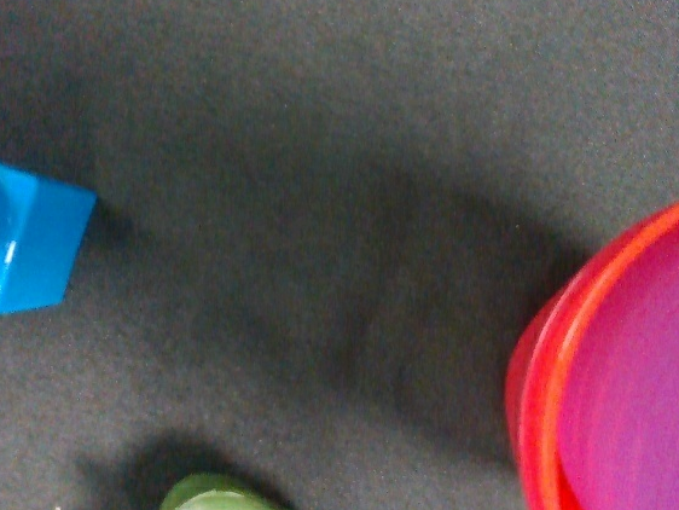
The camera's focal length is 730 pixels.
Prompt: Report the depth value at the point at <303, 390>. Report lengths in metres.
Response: Approximately 0.192 m.

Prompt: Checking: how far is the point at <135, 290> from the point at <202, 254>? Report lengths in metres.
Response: It comes to 0.020 m.

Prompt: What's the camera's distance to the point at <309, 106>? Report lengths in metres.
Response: I'd estimate 0.193 m.

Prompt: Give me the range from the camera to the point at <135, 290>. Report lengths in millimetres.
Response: Approximately 193 mm.

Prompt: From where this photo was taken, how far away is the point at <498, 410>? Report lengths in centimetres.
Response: I'd estimate 19.1 cm.

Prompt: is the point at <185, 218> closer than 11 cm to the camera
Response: No.

